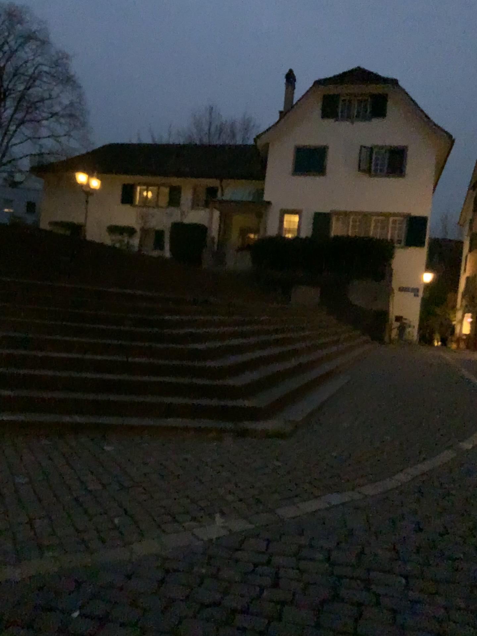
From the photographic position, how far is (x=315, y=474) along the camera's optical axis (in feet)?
13.5

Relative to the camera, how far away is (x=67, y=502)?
3246 mm

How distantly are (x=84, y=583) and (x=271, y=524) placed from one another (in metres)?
1.18

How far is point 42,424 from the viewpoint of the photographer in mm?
4578

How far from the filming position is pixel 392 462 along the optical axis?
4609 millimetres

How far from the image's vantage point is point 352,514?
3.43m

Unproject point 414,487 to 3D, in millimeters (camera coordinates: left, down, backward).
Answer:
(-1366, 1355, -4086)

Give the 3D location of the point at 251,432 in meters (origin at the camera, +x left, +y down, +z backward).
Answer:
(-0.13, 1.14, -4.99)

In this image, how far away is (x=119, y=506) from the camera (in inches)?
128

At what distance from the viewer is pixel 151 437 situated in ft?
15.2

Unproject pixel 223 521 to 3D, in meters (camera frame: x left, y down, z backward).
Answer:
(0.08, 1.26, -3.18)

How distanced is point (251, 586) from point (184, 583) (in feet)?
1.03

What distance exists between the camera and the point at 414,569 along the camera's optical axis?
2.77 m

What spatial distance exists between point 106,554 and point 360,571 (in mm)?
1291

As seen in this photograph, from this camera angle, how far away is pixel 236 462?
4.22 meters
